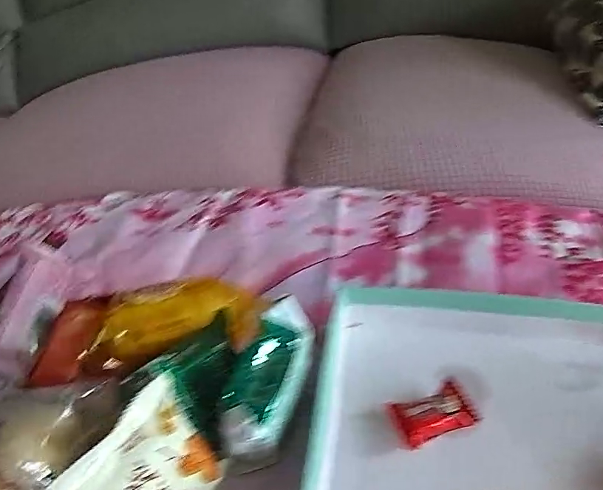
### Which is closest to the camera between the point at (18, 429) and the point at (290, 77)?
point at (18, 429)

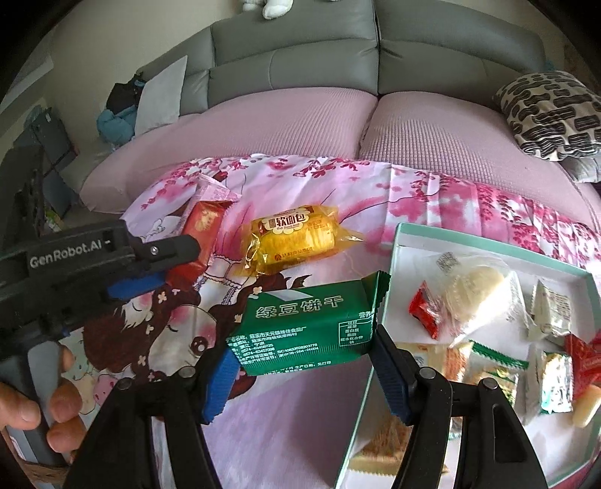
### Which is closest to the camera between the point at (379, 172) and the point at (286, 89)?
point at (379, 172)

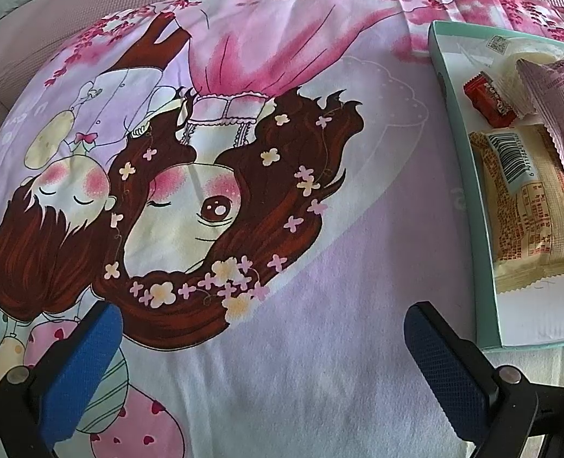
### Which is closest to the camera between the point at (164, 46) and the point at (465, 271)?
point at (465, 271)

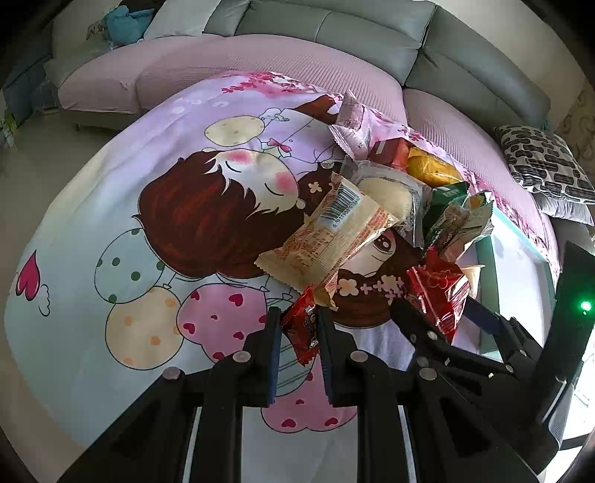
### Which is closest to the camera between the point at (280, 224) and the point at (132, 120)?
point at (280, 224)

